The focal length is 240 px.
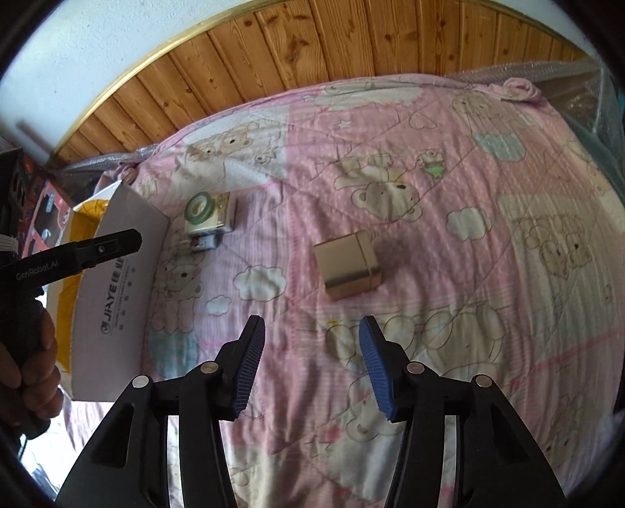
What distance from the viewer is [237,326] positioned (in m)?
0.257

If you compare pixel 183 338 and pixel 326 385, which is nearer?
pixel 326 385

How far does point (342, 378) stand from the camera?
0.691 ft

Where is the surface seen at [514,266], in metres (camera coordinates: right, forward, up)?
(0.233, 0.201, -0.009)

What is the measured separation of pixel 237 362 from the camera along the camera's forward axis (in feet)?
0.270

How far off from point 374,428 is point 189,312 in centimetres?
25.6

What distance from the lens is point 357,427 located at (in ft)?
0.612

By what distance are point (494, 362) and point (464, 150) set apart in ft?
0.934

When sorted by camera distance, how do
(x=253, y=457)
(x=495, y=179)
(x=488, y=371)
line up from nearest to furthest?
1. (x=488, y=371)
2. (x=253, y=457)
3. (x=495, y=179)

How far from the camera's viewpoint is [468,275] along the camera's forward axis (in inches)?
8.47

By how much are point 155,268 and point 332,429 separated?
33.0cm

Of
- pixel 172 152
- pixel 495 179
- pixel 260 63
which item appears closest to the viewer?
pixel 495 179

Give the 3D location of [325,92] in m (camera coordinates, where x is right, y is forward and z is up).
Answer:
(0.031, 0.382, 0.318)

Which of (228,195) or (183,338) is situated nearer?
(183,338)

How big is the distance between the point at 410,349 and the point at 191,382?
0.199 m

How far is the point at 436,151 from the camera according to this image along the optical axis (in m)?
0.283

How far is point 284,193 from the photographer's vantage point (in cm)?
31.2

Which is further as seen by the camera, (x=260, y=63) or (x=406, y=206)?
(x=260, y=63)

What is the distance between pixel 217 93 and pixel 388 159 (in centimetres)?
37.3

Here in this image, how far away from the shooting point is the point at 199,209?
305mm

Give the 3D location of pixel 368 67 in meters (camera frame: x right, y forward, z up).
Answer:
(0.114, 0.345, 0.367)

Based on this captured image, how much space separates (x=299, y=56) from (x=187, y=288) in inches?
17.27

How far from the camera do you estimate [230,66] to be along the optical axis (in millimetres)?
332
